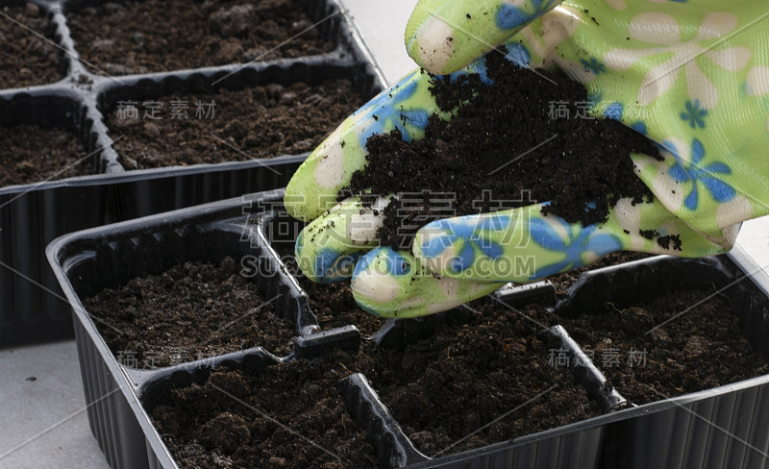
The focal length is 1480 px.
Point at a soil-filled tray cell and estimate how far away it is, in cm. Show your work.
Location: (228, 123)
Edges: (112, 136), (362, 102)
Apparent span = sqrt((362 - 112)^2 + (136 - 102)^2) = 252 px
Physical span: about 7.0 cm
Depth = focal length * physical span / apparent span = 1480 * 7.0 / 252 = 41.1 cm
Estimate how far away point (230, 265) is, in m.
0.351
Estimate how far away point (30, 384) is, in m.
0.366
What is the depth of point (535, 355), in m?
0.328
